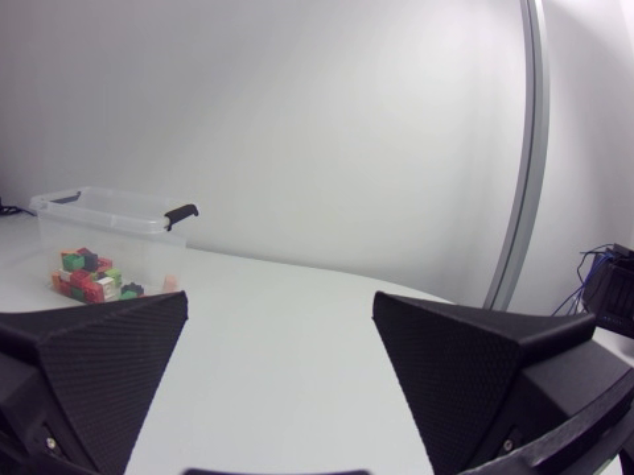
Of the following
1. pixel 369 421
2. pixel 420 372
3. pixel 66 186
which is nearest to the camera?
pixel 420 372

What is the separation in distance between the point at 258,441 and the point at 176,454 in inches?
3.46

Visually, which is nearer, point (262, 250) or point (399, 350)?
point (399, 350)

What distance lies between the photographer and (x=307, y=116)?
73.4cm

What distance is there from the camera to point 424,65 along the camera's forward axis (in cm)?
71.3

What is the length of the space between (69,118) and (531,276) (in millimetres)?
1688

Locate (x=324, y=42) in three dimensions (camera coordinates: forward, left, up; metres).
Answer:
(0.680, -0.032, 0.516)

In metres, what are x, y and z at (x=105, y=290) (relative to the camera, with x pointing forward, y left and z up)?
(0.389, 0.335, -0.091)

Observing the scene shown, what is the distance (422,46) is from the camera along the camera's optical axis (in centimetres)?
69.7

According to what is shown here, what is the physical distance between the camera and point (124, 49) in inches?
24.54

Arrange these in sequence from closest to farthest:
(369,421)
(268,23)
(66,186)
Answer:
1. (369,421)
2. (268,23)
3. (66,186)

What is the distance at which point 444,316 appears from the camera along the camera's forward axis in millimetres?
75

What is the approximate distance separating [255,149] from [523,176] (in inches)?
27.00

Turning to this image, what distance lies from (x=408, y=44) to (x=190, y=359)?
2.948 ft

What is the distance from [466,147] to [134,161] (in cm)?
97.2

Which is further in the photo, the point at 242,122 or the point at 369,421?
the point at 242,122

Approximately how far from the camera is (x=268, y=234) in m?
0.81

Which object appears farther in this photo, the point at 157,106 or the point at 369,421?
the point at 157,106

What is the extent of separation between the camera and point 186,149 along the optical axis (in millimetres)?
730

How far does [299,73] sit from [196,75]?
280mm

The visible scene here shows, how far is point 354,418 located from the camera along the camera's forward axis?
12.57 inches

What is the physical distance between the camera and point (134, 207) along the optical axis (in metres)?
0.51

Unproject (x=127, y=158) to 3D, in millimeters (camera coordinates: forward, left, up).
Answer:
(719, 541, 224)
